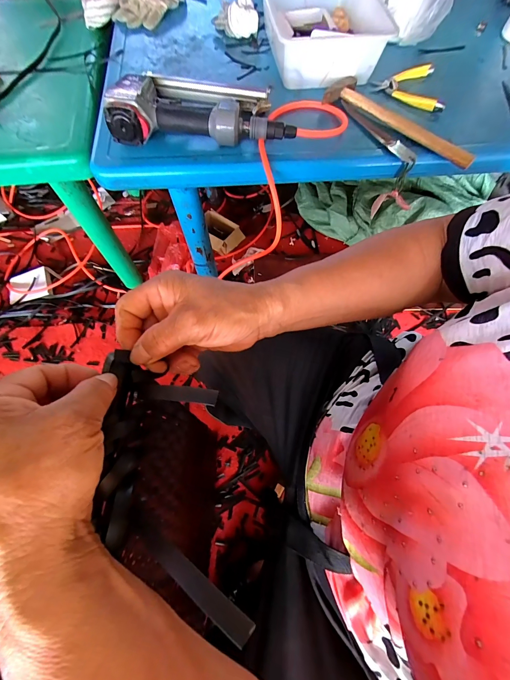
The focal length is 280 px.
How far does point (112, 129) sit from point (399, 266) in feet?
1.54

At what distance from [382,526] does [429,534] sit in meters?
0.05

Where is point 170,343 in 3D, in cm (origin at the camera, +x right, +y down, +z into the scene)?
(-5.5, 0.2, 18.5)

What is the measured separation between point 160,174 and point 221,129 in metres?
0.12

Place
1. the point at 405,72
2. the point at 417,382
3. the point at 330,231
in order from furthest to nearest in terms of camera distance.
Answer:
the point at 330,231 → the point at 405,72 → the point at 417,382

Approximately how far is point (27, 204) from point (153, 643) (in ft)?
4.65

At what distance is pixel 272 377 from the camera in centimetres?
39.7

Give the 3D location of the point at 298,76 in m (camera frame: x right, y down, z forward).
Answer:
(0.079, -0.477, 0.515)

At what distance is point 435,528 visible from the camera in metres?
0.16

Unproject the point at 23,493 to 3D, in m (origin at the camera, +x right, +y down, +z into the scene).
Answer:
(-0.093, 0.062, 0.114)

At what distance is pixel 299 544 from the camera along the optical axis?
0.30 metres

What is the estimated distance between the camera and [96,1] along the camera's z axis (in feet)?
2.03

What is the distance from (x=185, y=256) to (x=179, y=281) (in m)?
0.75

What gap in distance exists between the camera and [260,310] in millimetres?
200

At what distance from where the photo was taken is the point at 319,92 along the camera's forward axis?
1.790 ft

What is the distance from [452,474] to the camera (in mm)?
162

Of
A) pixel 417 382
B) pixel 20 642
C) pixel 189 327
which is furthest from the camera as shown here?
pixel 417 382

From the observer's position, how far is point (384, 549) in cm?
20.0

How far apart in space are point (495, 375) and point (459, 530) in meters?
0.09

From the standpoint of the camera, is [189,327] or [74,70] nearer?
[189,327]

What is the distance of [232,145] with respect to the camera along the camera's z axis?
1.509 feet

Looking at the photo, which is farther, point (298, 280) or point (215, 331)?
point (298, 280)
